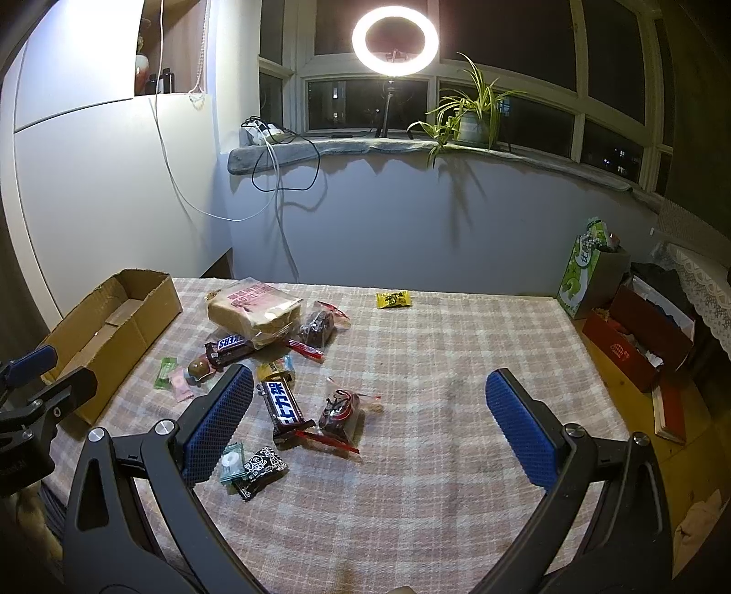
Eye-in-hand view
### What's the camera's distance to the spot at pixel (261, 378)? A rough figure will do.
Around 27 centimeters.

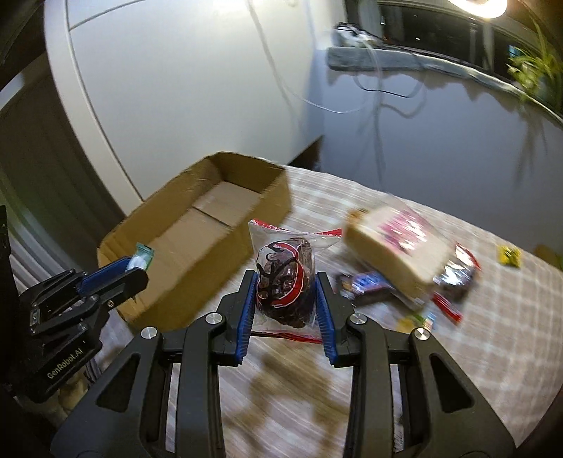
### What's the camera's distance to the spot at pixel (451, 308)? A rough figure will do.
Around 16 centimeters.

